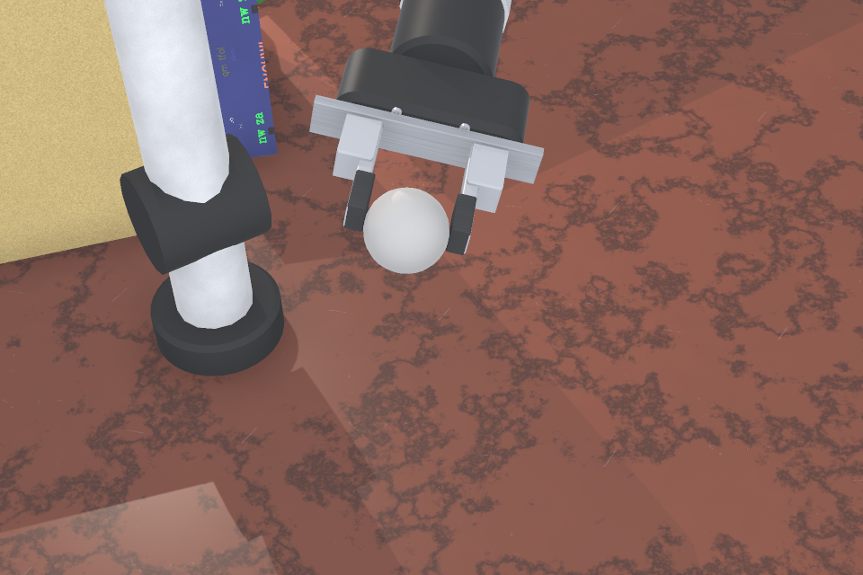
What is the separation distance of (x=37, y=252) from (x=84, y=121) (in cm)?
14.1

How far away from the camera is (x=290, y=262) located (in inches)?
45.89

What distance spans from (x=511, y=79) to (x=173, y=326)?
43.7cm

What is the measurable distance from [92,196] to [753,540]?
587 millimetres

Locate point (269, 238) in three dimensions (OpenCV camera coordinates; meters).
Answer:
(-0.137, -0.041, 1.186)

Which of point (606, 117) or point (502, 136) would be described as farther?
point (606, 117)

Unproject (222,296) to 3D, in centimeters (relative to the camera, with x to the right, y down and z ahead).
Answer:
(-15.6, 0.6, 104.8)

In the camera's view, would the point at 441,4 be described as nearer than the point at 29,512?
Yes

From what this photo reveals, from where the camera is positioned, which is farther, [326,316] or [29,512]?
[326,316]

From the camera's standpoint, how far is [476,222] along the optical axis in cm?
119.4

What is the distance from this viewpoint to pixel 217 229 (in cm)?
99.0

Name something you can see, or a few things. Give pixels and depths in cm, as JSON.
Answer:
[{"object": "ball", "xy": [406, 230], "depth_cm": 62.8}]

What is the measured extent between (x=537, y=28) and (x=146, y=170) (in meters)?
0.535

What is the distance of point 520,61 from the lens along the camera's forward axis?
1.345 meters

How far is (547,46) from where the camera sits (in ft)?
4.465

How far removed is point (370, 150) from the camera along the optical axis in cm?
66.5

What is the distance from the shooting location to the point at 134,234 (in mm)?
1191

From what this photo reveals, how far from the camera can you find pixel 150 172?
0.969m
